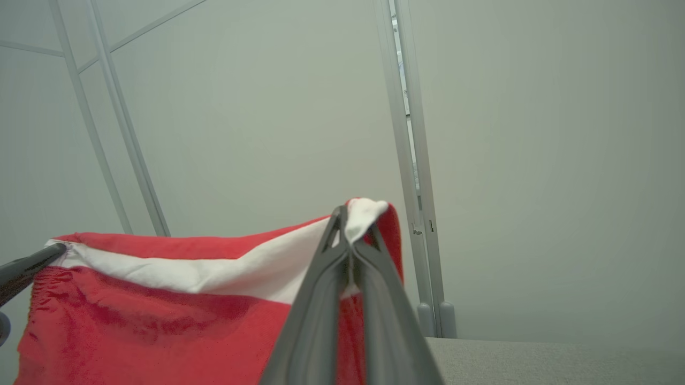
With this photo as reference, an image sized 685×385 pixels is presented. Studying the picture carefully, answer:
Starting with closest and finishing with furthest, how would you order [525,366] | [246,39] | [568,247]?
[525,366], [568,247], [246,39]

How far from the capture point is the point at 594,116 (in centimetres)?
52.9

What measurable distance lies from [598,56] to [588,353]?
0.547m

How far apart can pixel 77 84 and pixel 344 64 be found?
97.6 cm

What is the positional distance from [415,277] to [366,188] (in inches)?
11.24

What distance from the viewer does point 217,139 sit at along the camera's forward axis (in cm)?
84.1

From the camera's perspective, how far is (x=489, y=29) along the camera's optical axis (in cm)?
55.3

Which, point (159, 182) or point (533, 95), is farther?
point (159, 182)

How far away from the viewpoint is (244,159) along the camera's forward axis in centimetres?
82.6

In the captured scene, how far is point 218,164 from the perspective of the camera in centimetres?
86.1

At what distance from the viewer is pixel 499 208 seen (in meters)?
0.629

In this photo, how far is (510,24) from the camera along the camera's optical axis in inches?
21.21

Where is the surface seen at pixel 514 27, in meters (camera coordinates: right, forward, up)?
(0.361, 0.538, 0.343)

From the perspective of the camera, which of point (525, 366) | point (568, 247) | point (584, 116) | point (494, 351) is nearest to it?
point (525, 366)

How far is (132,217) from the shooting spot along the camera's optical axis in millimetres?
967

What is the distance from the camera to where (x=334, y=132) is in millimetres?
720

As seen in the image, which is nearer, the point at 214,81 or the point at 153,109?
the point at 214,81

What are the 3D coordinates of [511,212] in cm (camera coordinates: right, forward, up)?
(40.5, 62.2, -5.2)

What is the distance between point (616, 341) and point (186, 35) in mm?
1425

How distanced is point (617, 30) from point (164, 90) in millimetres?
1187

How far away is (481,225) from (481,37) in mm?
432

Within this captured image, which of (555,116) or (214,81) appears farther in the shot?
(214,81)

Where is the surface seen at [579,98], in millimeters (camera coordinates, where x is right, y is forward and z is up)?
(494, 531, 192)
